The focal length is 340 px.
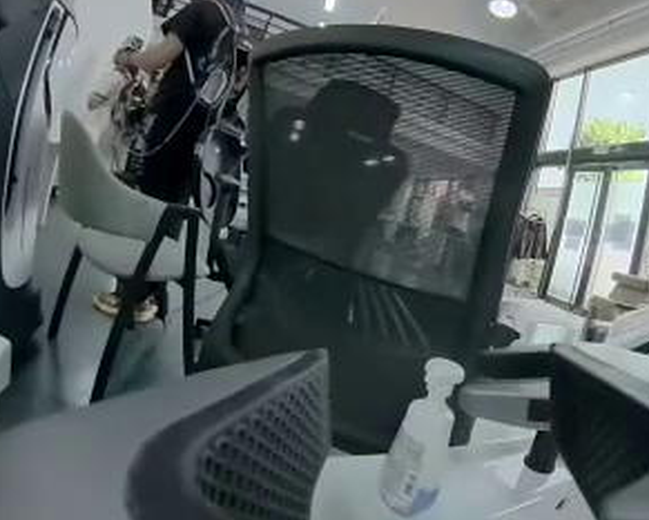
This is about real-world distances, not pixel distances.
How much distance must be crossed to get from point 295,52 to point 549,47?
6.281 m

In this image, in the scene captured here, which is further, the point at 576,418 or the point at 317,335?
the point at 317,335

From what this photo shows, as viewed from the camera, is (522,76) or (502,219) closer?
(522,76)

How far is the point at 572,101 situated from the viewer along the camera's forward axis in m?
4.318

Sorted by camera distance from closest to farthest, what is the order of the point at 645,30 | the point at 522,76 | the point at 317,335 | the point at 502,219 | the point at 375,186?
1. the point at 522,76
2. the point at 502,219
3. the point at 375,186
4. the point at 317,335
5. the point at 645,30

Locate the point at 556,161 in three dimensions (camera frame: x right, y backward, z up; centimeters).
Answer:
(391.3, -463.9, 159.6)

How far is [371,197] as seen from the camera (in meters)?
0.454

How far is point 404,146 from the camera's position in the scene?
1.290 ft

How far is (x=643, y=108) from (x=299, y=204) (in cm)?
538.1

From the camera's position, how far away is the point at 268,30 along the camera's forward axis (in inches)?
210.02

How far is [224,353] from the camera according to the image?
1.920 feet

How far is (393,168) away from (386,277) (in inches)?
6.23

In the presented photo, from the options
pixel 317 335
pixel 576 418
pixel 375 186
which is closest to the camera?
pixel 576 418

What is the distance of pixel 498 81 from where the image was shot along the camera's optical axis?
287 mm

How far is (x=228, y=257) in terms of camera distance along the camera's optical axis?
1217 millimetres

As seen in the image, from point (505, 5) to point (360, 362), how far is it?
243.60 inches

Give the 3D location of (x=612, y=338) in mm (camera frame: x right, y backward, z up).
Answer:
(198, -186, -68)

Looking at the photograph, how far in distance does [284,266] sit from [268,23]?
6357 millimetres

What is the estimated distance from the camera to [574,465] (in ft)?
0.278

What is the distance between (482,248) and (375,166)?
0.178 meters

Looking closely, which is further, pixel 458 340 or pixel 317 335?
pixel 317 335

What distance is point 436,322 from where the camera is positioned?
0.469 m

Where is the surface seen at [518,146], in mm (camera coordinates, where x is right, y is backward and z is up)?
(209, -310, 122)
